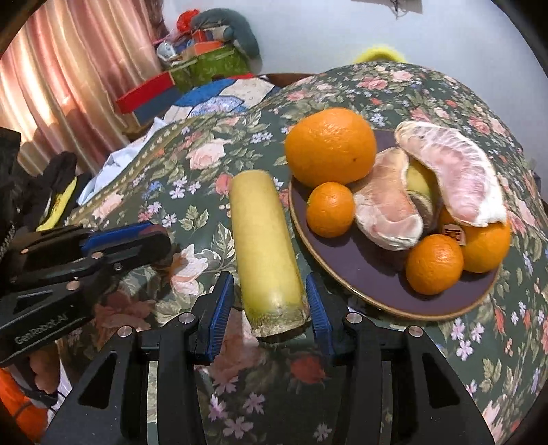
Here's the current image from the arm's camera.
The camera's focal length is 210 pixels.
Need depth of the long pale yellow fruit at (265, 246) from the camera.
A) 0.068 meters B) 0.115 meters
B)
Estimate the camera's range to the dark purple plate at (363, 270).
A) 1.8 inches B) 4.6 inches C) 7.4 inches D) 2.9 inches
B)
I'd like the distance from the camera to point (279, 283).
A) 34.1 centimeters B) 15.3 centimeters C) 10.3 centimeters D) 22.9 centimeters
C)
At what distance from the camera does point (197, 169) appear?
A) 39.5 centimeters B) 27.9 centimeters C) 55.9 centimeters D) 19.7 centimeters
D)
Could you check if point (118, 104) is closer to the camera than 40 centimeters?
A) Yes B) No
B)
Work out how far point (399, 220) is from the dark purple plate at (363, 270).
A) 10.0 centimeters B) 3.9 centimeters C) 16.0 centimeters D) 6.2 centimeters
B)
